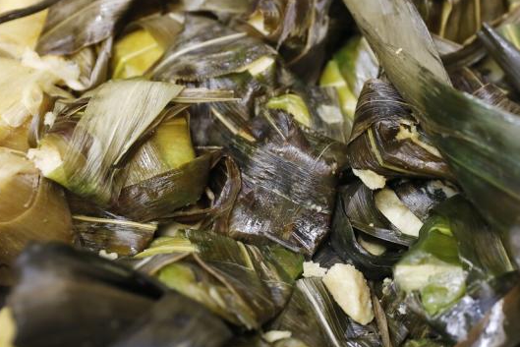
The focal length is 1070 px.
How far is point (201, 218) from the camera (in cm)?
51.3
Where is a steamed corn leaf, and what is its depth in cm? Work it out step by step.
Position in the image: (104, 313)
Opposite edges: (12, 291), (224, 342)
Size in pixels = sqrt((224 - 12)^2 + (342 - 291)^2) = 218 px
Actual size: about 7.8 cm
Depth = focal length * actual size / size in pixels = 1070 * 7.8 / 218 = 38.3 cm
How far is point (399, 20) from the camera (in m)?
0.521
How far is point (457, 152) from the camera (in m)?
0.462
